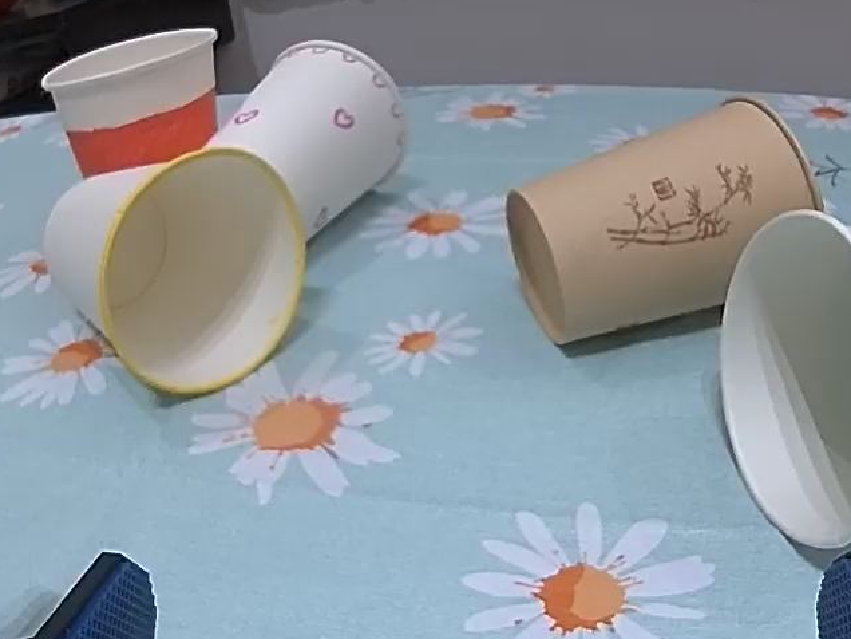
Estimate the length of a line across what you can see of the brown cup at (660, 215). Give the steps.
Actual size: about 5.5 cm
Opposite edges: (630, 143), (699, 309)
Apparent size = sqrt((699 - 630)^2 + (309 - 143)^2) = 180 px
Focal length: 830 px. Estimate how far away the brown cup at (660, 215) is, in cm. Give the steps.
Depth = focal length * actual size / apparent size = 830 * 5.5 / 180 = 25.4 cm
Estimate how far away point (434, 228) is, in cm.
34.6
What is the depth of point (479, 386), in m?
0.250
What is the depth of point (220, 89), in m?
1.166
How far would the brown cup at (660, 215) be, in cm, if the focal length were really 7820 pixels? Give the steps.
Depth = focal length * actual size / apparent size = 7820 * 5.5 / 180 = 238.9 cm
